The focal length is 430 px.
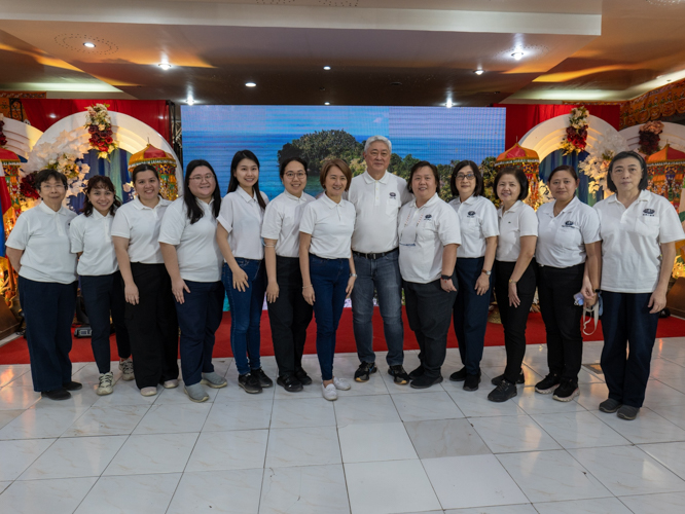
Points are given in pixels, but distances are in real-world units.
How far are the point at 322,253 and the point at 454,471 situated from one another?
4.76 feet

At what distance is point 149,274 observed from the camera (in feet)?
9.60

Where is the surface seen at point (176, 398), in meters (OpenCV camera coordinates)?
(-1.15, 0.98, 3.00)

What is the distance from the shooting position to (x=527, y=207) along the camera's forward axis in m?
2.79

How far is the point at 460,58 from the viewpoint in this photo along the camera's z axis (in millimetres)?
4898

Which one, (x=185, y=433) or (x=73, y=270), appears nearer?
(x=185, y=433)

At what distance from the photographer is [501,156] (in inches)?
195

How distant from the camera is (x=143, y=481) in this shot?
2072mm

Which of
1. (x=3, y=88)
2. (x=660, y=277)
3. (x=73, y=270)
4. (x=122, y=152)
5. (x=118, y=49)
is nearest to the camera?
(x=660, y=277)

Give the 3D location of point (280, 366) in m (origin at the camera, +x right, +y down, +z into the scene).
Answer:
(-0.45, 0.79, 3.10)

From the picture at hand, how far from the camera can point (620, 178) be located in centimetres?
256

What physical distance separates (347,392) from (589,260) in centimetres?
182

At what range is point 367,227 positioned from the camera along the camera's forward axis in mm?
2996

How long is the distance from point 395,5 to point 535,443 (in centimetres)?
378

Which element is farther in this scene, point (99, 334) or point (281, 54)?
point (281, 54)

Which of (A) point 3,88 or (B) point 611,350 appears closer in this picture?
(B) point 611,350

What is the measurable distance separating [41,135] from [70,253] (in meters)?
3.07

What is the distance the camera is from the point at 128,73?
5391 millimetres

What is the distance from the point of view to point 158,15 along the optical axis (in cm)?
388

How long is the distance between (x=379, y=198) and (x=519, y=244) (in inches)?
38.7

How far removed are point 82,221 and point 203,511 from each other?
2101mm

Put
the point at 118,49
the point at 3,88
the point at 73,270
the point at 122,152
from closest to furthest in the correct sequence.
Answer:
the point at 73,270
the point at 118,49
the point at 122,152
the point at 3,88

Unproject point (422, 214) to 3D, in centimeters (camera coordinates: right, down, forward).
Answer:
(53, -29, 289)
